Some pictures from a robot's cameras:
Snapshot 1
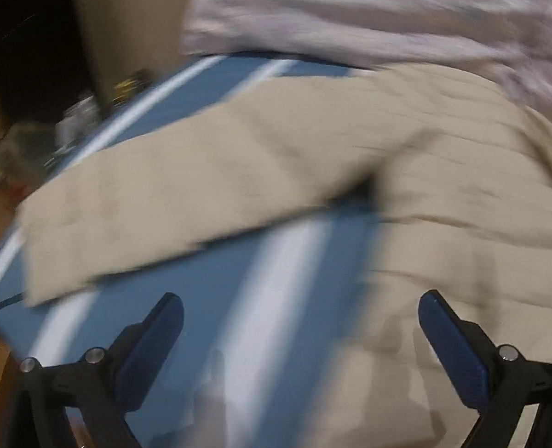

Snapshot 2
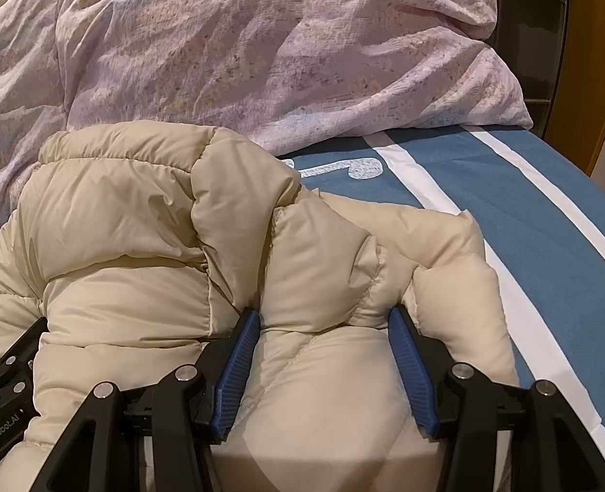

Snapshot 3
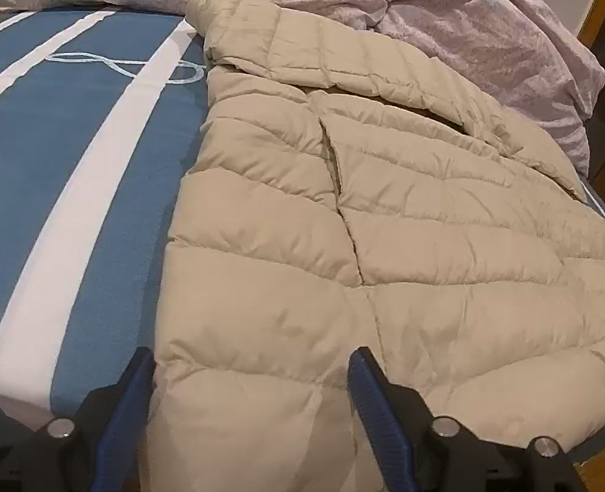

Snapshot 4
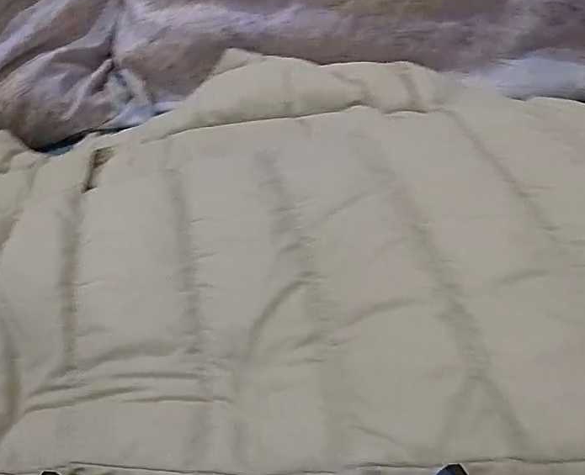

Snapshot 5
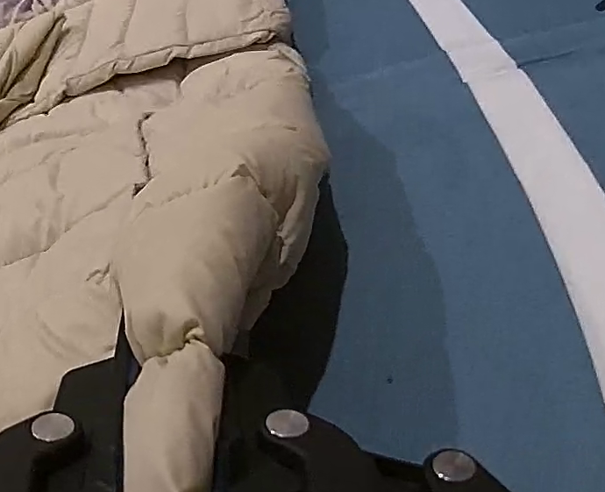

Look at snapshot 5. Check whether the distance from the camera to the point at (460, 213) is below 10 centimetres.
no
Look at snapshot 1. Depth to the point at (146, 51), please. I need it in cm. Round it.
approx. 66 centimetres
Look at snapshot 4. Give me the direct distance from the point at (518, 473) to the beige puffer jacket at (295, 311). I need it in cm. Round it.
approx. 9 centimetres
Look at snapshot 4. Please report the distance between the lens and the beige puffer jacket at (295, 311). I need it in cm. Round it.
approx. 17 centimetres
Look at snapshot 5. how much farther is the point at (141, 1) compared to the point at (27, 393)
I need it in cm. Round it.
approx. 19 centimetres
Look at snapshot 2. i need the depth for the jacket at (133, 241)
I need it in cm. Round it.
approx. 10 centimetres
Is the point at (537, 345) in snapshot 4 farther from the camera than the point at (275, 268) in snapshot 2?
yes
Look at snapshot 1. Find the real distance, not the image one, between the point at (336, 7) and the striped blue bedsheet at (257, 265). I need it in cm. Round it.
approx. 41 centimetres
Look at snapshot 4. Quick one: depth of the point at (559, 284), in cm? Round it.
approx. 16 centimetres
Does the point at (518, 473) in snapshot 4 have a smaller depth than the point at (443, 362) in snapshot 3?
yes
